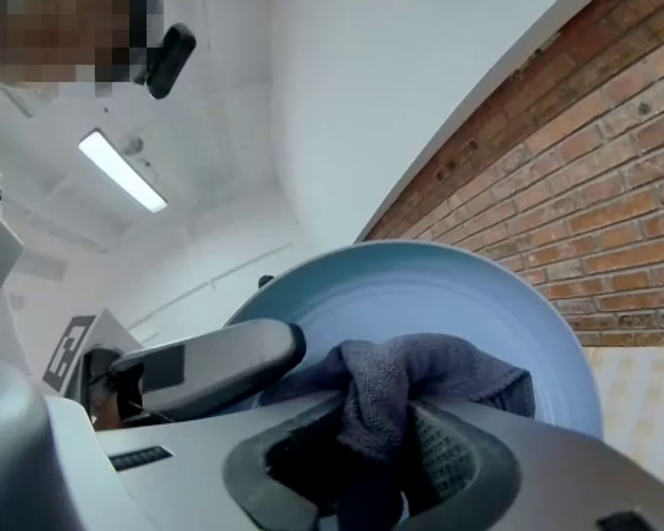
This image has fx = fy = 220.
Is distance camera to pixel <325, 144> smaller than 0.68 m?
no
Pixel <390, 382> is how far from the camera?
approximately 0.08 m
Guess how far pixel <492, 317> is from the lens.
approximately 0.13 m
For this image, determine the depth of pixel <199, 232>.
approximately 3.22 m
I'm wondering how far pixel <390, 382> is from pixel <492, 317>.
approximately 0.11 m
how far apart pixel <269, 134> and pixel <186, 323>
approximately 2.81 m
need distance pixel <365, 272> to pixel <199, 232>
approximately 3.76 m
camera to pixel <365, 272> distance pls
approximately 0.14 m
